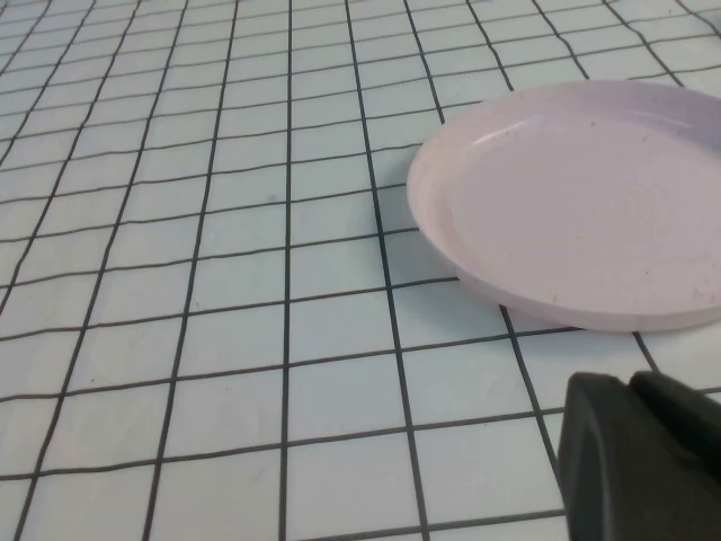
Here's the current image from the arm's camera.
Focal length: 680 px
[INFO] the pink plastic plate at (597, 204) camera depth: 34.2 centimetres.
